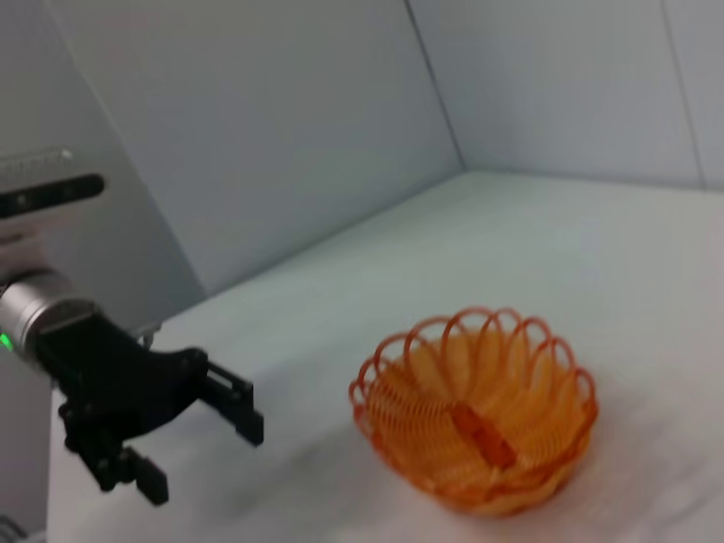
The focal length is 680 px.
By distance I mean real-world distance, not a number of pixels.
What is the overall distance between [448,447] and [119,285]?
89.5cm

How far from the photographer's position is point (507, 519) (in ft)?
1.09

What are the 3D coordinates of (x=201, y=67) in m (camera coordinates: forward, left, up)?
(0.802, 0.194, 0.240)

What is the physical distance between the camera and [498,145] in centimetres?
85.4

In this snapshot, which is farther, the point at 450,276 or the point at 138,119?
the point at 138,119

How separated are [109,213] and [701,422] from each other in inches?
38.66

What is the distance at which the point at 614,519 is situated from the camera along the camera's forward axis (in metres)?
0.31

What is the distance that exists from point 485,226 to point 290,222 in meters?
0.28

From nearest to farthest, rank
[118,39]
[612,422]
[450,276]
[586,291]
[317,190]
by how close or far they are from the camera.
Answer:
[612,422]
[586,291]
[450,276]
[118,39]
[317,190]

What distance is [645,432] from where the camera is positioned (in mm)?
351

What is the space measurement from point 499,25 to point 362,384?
472 mm

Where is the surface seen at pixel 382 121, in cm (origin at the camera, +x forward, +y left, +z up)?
(89.9, -1.8, 19.9)

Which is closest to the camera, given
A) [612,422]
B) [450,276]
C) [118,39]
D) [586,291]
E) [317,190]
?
[612,422]

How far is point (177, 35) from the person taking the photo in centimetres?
78.5

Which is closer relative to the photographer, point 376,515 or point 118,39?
point 376,515

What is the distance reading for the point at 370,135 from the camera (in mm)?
898

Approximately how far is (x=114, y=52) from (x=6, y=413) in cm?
64.1

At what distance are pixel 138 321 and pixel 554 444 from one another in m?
0.96

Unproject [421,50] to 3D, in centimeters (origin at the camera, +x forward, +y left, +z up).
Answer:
(89.6, -6.8, 29.0)

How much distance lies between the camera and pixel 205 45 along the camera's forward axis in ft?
2.62

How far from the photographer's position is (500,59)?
0.76m

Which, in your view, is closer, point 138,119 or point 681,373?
point 681,373

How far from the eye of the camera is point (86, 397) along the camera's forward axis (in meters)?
0.41
